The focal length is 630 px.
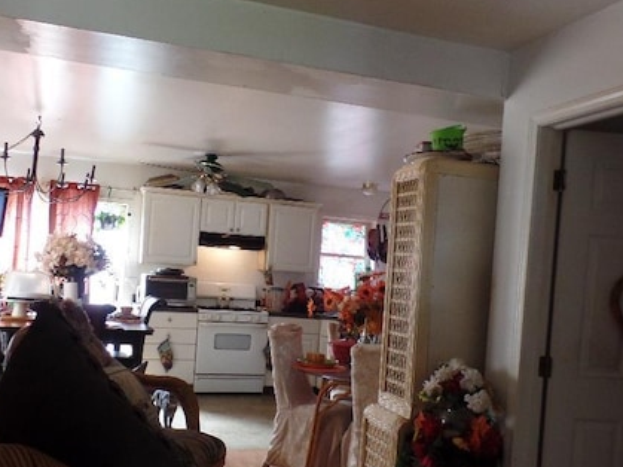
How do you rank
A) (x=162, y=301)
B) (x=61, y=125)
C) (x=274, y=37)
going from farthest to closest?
(x=162, y=301), (x=61, y=125), (x=274, y=37)

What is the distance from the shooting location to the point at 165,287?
6459mm

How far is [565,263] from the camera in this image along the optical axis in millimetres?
2666

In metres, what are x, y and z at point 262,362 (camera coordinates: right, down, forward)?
(-0.52, 1.36, 6.57)

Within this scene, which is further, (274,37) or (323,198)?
(323,198)

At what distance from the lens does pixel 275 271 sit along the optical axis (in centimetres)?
725

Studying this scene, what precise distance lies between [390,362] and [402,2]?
1.57 m

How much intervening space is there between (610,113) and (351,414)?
242cm

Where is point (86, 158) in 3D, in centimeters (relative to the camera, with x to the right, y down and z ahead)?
(-234, -78, 656)

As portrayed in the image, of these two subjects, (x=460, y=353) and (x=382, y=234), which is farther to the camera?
(x=382, y=234)

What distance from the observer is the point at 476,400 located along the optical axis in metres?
2.52

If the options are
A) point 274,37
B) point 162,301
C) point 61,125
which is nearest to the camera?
point 274,37

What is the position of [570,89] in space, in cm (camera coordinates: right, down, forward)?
(101, -56, 254)

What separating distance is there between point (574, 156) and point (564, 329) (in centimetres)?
72

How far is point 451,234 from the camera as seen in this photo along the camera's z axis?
287cm

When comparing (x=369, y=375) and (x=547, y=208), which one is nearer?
(x=547, y=208)

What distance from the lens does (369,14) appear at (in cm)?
257

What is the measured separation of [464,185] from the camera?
289 cm

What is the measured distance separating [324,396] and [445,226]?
1587mm

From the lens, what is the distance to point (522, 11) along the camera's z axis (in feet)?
8.09

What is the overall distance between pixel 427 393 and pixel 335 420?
1467 millimetres

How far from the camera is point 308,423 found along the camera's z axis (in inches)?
156

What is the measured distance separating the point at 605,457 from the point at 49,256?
337 centimetres
